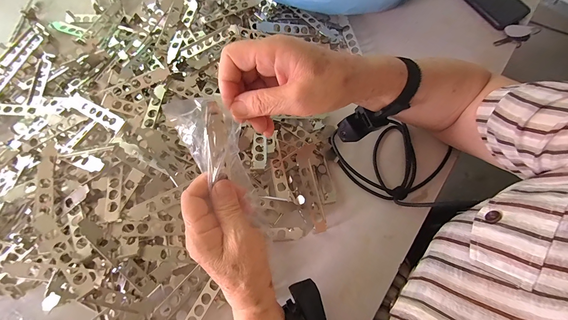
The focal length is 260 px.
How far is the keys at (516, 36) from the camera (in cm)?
45.7
